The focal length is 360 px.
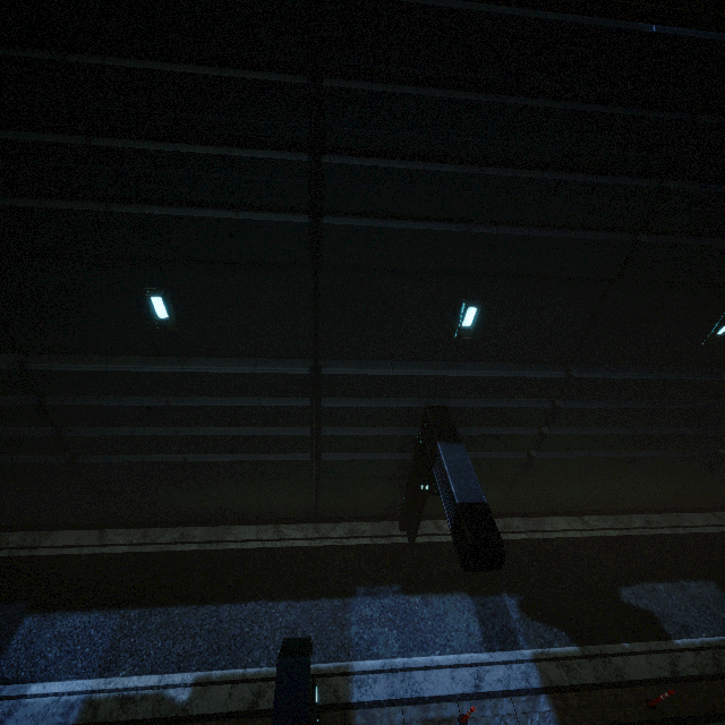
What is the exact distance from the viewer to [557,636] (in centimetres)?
927

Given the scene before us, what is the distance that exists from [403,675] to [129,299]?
10131 millimetres

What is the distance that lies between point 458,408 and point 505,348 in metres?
1.83

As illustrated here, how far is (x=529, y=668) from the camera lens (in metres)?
8.66

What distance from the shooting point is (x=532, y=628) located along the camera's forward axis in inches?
369

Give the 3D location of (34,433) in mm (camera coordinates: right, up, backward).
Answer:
(-7577, -1636, -8375)

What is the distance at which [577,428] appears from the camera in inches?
386

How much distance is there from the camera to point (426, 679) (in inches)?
329

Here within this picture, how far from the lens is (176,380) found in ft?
25.5

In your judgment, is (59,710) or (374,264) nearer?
(374,264)

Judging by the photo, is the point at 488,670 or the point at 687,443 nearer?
the point at 488,670

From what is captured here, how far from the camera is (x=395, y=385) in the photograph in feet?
27.3

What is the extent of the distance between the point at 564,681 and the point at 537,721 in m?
1.18

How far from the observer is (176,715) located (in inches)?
299

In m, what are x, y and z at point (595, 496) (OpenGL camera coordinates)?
(7.65, -4.41, -11.91)

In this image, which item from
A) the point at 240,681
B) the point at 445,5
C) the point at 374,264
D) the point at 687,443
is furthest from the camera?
the point at 687,443

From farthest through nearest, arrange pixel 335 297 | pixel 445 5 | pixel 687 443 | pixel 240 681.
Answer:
pixel 687 443, pixel 240 681, pixel 335 297, pixel 445 5

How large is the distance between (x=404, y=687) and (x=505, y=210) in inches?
406

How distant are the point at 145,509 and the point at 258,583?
3.98 metres

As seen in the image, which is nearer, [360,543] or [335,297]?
[335,297]

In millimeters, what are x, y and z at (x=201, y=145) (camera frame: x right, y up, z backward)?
(-2442, 3282, -5484)

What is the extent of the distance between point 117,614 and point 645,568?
14695 mm

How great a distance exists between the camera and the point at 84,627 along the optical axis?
870 centimetres
